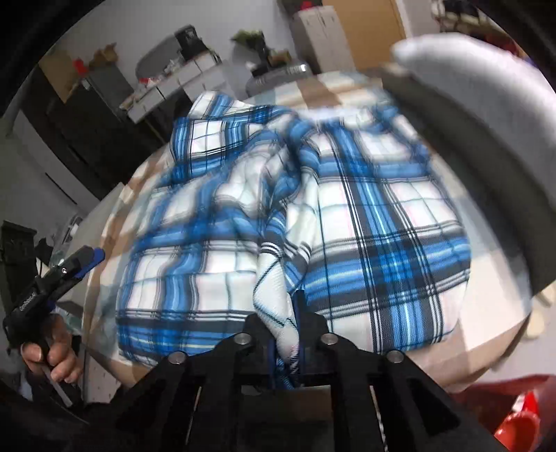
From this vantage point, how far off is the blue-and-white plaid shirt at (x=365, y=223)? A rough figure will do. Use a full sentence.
The camera sees the blue-and-white plaid shirt at (x=365, y=223) at a depth of 14 centimeters.
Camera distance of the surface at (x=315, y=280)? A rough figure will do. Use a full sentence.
The camera sees the surface at (x=315, y=280) at a depth of 13 centimeters.
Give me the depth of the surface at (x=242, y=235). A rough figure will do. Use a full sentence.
The range from the camera to the surface at (x=242, y=235) is 15 centimeters.
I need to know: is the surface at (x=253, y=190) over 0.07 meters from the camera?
Yes.
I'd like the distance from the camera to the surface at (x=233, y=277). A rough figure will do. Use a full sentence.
The surface at (x=233, y=277) lies at roughly 13 centimeters from the camera.
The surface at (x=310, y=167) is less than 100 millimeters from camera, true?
No.
